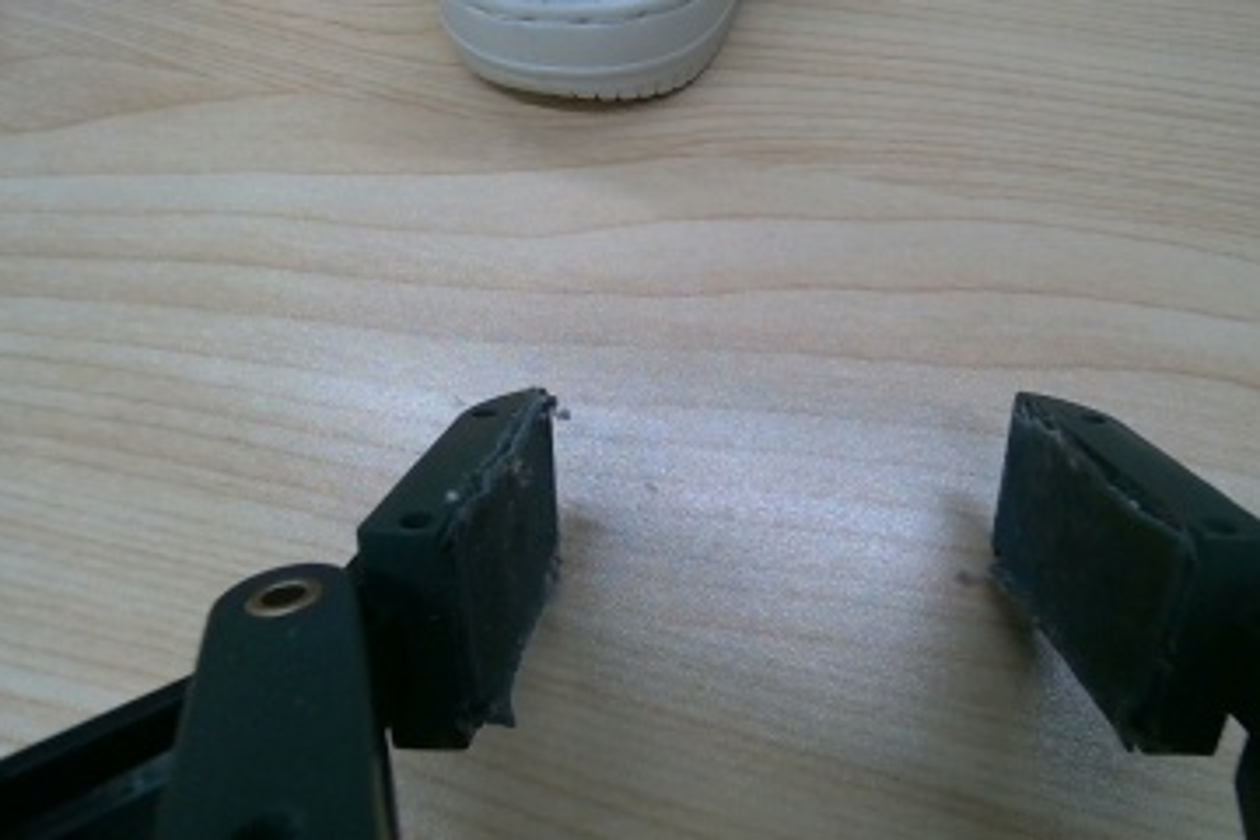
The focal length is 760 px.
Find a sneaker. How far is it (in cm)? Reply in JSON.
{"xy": [565, 47], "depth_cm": 13.7}
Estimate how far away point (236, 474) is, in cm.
11.2
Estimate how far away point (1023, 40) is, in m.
0.162
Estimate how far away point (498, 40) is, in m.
0.138
